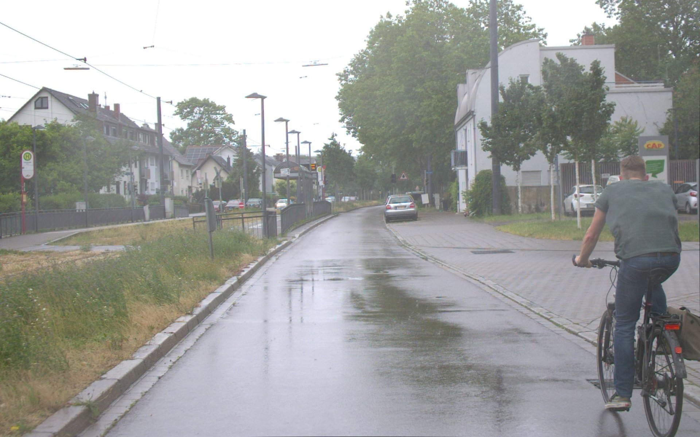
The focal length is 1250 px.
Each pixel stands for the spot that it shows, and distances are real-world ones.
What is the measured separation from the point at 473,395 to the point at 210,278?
1100 centimetres

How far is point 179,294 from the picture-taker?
49.8ft

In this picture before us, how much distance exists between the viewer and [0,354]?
917 cm

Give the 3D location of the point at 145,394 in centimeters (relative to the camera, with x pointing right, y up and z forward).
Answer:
(-155, -137, 959)

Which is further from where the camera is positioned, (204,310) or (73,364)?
(204,310)

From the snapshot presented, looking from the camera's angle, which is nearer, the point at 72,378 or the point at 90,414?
the point at 90,414

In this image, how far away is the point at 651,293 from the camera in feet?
23.8

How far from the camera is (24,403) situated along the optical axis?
8.28 m

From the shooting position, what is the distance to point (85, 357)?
10.7 metres

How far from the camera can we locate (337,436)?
792cm

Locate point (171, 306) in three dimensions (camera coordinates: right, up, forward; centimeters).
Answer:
(-214, -111, 1512)

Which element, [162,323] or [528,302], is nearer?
[162,323]

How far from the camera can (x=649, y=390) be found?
7.43 metres

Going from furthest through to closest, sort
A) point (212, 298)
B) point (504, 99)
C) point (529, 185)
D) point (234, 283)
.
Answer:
1. point (504, 99)
2. point (529, 185)
3. point (234, 283)
4. point (212, 298)

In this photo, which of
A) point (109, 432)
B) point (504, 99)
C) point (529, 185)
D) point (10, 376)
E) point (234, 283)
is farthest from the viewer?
point (504, 99)

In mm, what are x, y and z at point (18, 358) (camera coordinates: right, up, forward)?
(-2444, -1064, 9282)

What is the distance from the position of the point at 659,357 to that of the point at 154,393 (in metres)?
3.96

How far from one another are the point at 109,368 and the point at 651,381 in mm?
4757

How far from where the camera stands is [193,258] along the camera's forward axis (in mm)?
21170

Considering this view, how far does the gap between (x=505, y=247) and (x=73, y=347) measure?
22.3m

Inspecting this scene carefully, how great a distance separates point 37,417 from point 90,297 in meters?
4.56

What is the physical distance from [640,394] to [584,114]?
29204 mm

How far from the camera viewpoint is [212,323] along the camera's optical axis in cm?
1483
